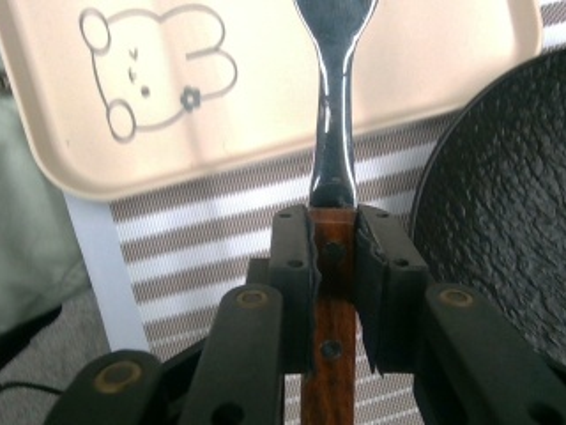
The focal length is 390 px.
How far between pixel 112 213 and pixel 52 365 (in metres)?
0.845

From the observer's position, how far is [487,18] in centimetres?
20.4

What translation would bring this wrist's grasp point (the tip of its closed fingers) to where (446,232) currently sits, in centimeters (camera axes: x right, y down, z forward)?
(7.3, 0.4, 8.6)

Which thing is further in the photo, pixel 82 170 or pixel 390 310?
pixel 82 170

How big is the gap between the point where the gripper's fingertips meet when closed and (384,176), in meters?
0.112

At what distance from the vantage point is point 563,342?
209mm

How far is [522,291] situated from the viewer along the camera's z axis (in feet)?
0.681

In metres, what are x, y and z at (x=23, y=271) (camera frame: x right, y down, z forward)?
(-0.196, 0.045, 0.297)

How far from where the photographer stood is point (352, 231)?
0.303 feet

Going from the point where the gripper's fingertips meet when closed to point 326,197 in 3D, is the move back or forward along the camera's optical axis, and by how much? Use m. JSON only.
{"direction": "back", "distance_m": 0.017}

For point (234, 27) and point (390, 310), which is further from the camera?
point (234, 27)

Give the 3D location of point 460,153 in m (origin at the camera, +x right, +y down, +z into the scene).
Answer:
(0.091, -0.030, 0.192)

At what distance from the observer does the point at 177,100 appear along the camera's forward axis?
0.669ft

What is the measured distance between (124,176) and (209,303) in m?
0.082

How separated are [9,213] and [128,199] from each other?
12.1 centimetres

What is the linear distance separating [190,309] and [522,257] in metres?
0.185

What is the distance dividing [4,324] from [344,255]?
13.72 inches

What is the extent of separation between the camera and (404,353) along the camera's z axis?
0.247 feet

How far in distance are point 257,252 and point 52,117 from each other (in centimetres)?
12.7

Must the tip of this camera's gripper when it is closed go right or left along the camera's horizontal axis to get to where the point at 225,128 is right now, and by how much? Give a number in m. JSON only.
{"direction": "left", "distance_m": 0.043}

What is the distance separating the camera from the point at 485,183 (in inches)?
7.86

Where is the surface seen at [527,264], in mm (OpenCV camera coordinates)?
(136, 29, 207)

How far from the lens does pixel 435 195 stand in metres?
0.193

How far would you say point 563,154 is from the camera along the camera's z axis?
202 millimetres

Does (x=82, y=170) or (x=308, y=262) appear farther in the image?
(x=82, y=170)
